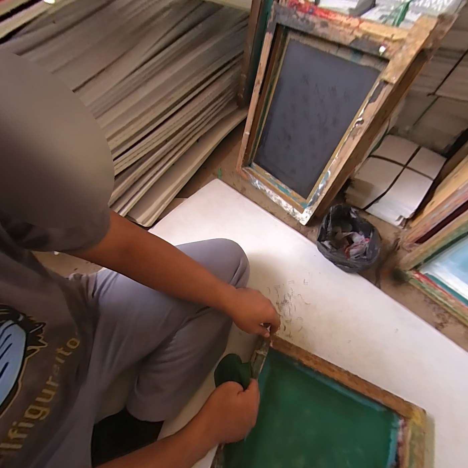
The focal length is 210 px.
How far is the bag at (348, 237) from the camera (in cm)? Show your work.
Edge pixels: (322, 218), (376, 260)
True size ≈ 19.2 cm
Size in pixels = √((376 - 322)² + (260 - 218)²) = 68 px
Distance from the camera = focal length × true size / size in pixels = 210 × 19.2 / 68 = 59.3 cm
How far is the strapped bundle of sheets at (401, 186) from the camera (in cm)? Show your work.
Edge pixels: (414, 143), (372, 215)
True size ≈ 29.0 cm
Size in pixels = √((414 - 372)² + (215 - 143)²) = 83 px
Distance from the camera = focal length × true size / size in pixels = 210 × 29.0 / 83 = 73.4 cm
